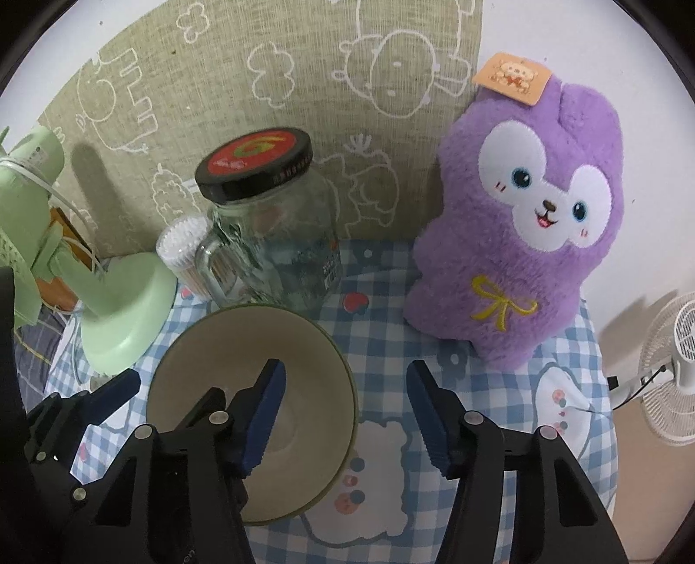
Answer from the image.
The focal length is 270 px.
The range from the camera to pixel <161, 281> is 24.9 centimeters.
Straight-line distance, pixel <223, 427> to pixel <352, 95>: 20.4 centimeters.
The distance of pixel <490, 120> from pixel <495, 206> is about 5.2 centimeters.
Pixel <495, 206> is at a depth of 12.2 centimeters.
From pixel <418, 321> to pixel <295, 393> it is 10.6 centimeters.
Between pixel <490, 120> and pixel <223, 427>, the one closer to the camera is pixel <223, 427>.
Measured from the camera, pixel <418, 321> is 20.0 centimeters away.
The range from the camera to pixel <352, 95> is 15.0 centimeters.
